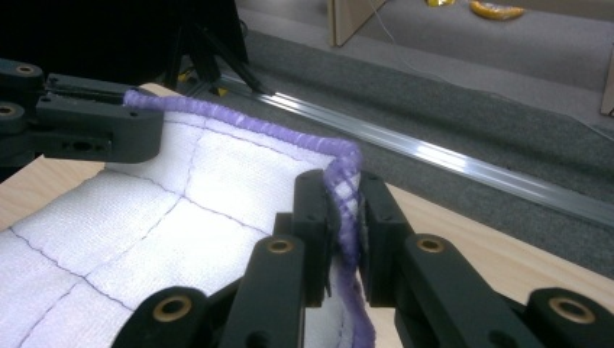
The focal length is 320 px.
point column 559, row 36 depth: 147.6 centimeters
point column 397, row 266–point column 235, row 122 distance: 9.4 centimeters
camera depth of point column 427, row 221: 31.7 centimeters
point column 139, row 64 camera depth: 122.2 centimeters
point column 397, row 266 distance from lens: 7.2 centimeters
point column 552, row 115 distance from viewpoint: 118.7 centimeters
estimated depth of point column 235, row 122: 13.7 centimeters
